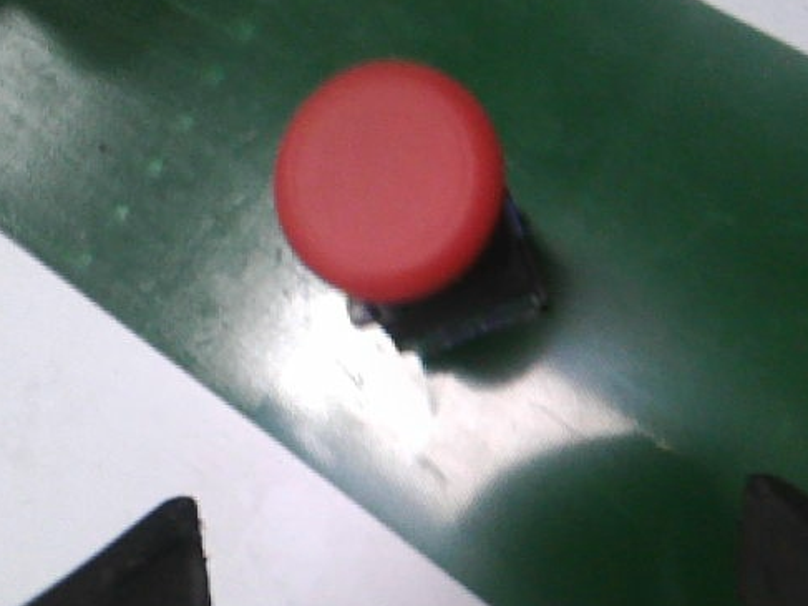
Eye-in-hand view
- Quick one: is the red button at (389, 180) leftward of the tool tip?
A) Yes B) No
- A) Yes
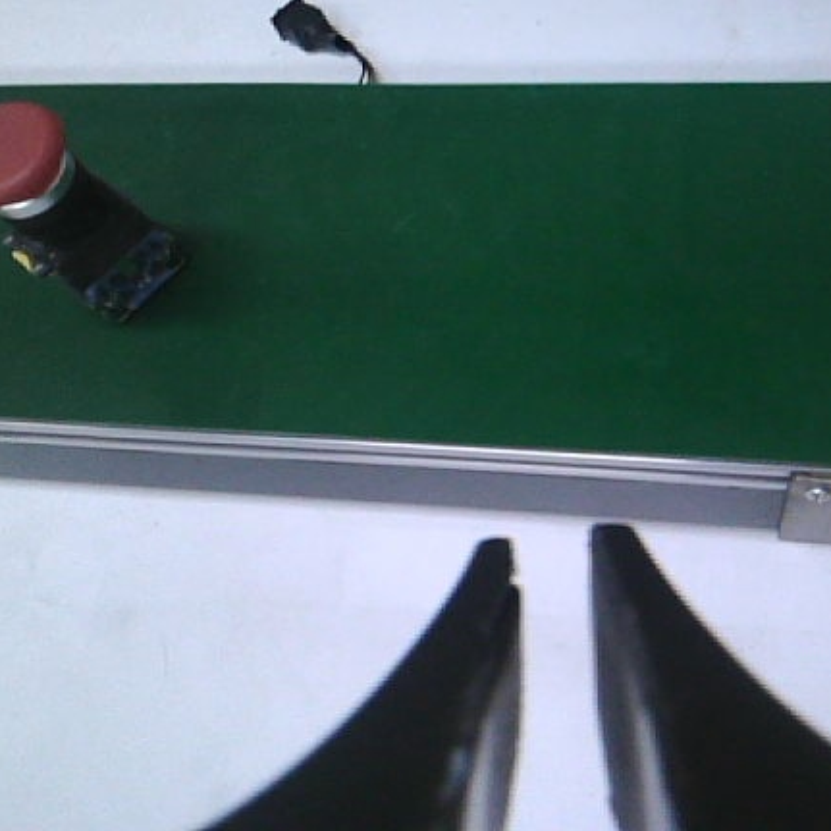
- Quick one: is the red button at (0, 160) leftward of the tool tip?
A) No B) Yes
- B) Yes
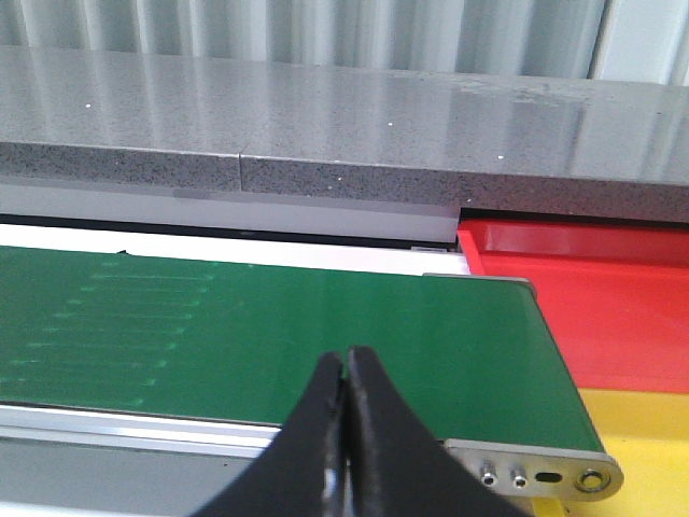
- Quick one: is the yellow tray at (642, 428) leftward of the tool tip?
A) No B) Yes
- A) No
